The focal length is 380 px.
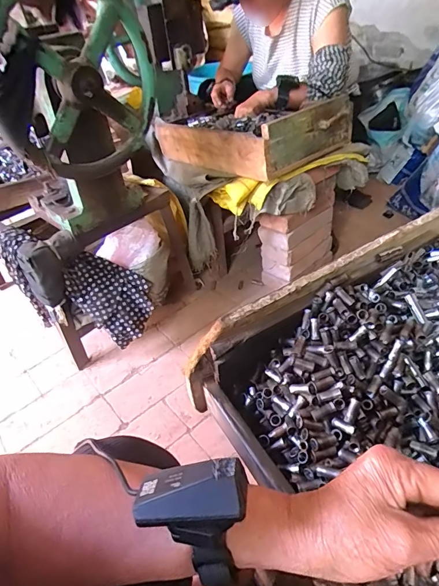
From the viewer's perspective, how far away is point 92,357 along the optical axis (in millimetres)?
1082

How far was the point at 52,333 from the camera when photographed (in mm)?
1198

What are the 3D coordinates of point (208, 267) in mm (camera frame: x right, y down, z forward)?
(-38, -91, 1330)

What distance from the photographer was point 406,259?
0.492m

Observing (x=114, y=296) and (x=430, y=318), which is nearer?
(x=430, y=318)

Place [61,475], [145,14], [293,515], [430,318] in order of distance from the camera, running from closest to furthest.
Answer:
[293,515], [61,475], [430,318], [145,14]

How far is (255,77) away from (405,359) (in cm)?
133.4

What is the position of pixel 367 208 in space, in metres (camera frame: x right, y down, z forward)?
(0.636, -0.363, 1.617)

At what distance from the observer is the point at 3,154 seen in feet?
3.597

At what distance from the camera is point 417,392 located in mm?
416

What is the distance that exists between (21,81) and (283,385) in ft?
1.943

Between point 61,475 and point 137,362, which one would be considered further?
point 137,362

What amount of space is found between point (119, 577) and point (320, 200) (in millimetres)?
1065

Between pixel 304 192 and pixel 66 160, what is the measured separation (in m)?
0.594

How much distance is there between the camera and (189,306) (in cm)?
123.1

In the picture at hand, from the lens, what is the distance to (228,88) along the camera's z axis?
1.250 m

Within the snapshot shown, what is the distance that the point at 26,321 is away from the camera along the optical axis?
128.3 centimetres

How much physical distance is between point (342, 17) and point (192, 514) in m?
1.401

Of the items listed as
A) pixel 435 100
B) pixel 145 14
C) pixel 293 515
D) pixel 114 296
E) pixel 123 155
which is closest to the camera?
pixel 293 515

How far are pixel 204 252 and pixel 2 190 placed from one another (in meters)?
0.582

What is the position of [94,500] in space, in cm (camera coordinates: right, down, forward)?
(-8.8, 14.5, 26.4)

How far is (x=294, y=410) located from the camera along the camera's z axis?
1.331ft
